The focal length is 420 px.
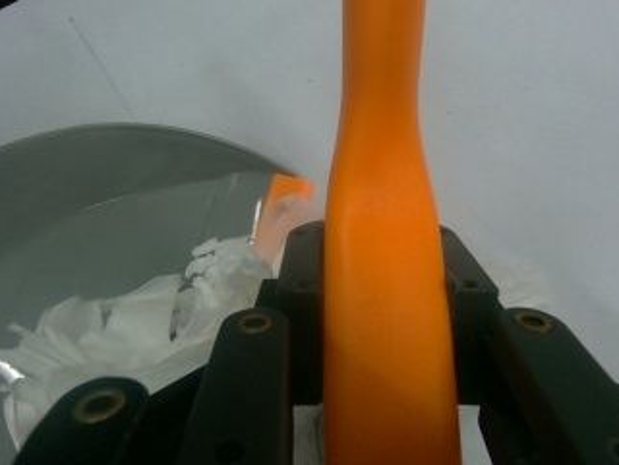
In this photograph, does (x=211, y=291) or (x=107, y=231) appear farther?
(x=107, y=231)

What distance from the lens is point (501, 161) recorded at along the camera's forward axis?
167mm

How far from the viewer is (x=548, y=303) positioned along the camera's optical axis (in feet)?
0.461

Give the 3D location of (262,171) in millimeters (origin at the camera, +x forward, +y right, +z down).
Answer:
(188, -21, -27)

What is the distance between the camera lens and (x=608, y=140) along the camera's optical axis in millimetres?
162

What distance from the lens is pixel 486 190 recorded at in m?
0.163

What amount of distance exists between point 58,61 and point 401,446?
282 mm

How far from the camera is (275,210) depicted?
17.3 cm

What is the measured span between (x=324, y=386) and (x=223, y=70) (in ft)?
0.628

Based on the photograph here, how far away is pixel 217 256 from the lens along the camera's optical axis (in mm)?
172

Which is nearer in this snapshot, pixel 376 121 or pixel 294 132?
pixel 376 121

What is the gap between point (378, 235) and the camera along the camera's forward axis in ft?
0.265

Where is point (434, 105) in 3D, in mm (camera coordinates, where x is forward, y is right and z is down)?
(186, 56, -57)

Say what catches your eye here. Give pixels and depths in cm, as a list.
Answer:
- orange brush handle (385, 291): 7.6 cm

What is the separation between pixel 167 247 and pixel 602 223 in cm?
17.2

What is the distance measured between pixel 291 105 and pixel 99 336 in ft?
0.426

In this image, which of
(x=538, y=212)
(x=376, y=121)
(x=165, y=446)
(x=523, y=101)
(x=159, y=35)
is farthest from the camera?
(x=159, y=35)

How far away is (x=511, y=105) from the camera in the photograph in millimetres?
178
